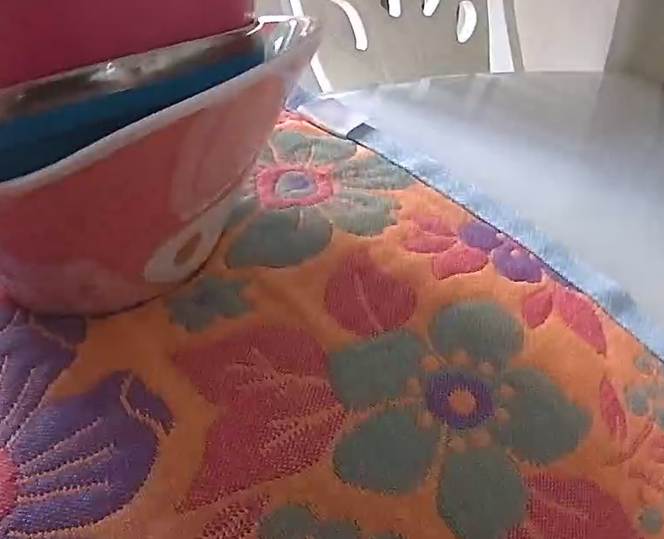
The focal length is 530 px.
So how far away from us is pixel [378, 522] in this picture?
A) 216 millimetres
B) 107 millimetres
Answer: B
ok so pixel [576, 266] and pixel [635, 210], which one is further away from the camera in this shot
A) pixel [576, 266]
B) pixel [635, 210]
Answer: B
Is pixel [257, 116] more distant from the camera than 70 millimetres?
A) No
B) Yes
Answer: B
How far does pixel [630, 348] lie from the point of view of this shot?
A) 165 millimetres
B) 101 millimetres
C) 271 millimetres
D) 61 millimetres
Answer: A
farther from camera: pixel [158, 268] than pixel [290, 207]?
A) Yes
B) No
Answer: B
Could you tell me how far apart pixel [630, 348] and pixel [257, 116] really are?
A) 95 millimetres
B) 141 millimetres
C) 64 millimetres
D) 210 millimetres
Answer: B
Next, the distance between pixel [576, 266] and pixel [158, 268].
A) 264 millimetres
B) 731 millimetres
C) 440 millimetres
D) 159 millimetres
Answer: D
